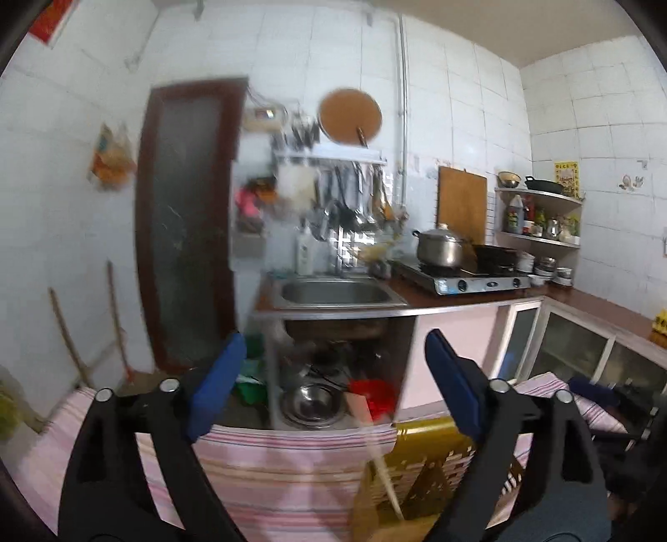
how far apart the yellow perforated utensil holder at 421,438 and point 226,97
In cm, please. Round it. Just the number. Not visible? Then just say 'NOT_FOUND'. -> 161
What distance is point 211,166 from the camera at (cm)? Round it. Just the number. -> 122
